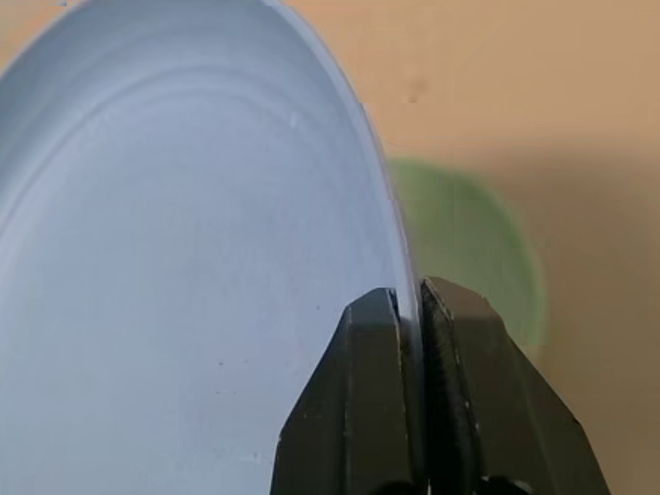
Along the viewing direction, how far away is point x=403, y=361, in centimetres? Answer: 7.5 centimetres
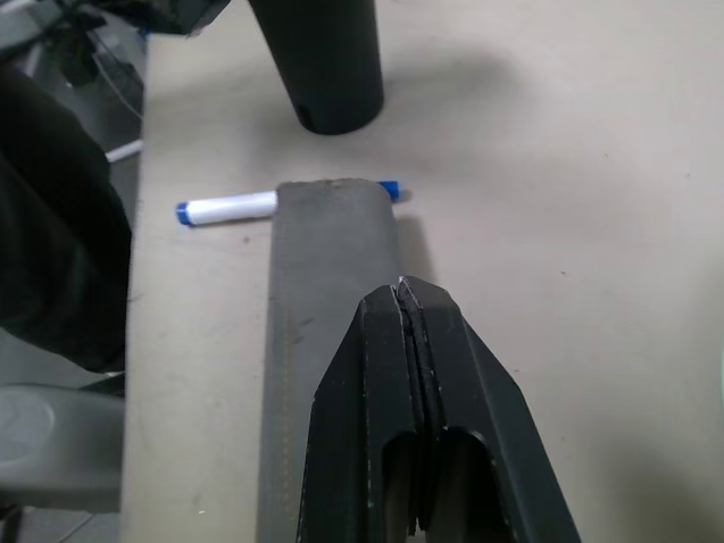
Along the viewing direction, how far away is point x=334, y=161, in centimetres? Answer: 27.6 centimetres
